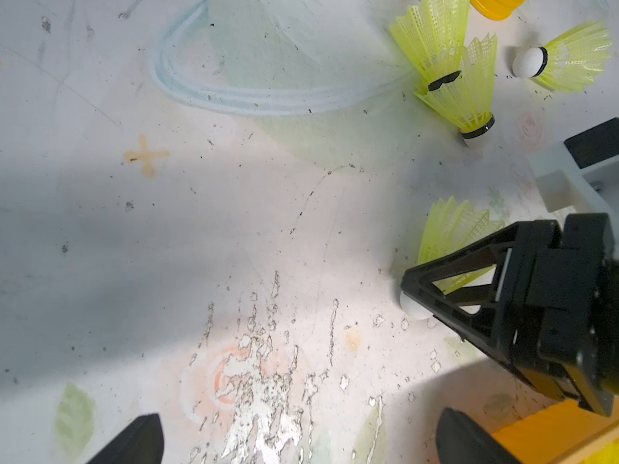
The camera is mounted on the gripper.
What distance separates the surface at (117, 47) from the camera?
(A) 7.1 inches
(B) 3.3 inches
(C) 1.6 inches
(A) 7.1 inches

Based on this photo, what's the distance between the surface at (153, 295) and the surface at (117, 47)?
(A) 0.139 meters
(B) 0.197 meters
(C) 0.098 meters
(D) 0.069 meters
(A) 0.139 meters

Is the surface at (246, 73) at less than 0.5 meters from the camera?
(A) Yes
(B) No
(A) Yes

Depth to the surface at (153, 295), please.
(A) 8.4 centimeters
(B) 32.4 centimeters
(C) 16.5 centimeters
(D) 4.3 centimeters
(C) 16.5 centimeters

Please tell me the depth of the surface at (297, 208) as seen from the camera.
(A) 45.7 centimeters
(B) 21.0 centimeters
(B) 21.0 centimeters

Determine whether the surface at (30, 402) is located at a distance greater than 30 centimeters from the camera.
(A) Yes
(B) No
(B) No

